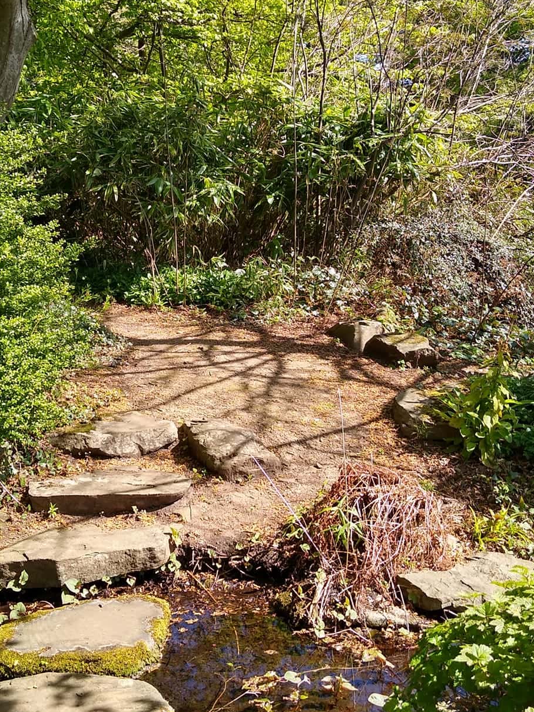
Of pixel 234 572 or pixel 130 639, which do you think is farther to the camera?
pixel 234 572

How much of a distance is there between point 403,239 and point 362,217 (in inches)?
20.3

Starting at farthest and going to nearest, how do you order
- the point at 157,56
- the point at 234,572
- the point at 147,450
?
the point at 157,56, the point at 147,450, the point at 234,572

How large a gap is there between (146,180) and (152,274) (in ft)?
3.20

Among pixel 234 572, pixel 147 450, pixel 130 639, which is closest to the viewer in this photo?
pixel 130 639

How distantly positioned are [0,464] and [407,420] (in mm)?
2799

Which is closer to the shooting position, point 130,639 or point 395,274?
point 130,639

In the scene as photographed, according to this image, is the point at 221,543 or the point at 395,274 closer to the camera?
the point at 221,543

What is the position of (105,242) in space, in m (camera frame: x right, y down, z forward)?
(-1.72, -1.21, 8.98)

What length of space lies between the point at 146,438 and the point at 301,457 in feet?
3.32

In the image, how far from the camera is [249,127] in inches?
362

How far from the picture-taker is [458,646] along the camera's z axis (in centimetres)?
212

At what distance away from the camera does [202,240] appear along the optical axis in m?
9.05

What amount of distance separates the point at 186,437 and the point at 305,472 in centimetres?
82

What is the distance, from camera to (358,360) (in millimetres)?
7467

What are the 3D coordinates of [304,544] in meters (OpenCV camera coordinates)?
(0.19, 0.98, 4.47)

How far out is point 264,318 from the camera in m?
8.16

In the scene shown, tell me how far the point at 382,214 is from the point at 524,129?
2955 mm

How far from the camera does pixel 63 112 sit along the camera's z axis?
9.74m

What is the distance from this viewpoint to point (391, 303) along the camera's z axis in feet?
28.5

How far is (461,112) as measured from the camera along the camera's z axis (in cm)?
1004

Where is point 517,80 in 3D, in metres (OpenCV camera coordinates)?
(3.35, -3.68, 11.53)

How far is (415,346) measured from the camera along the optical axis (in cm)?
743
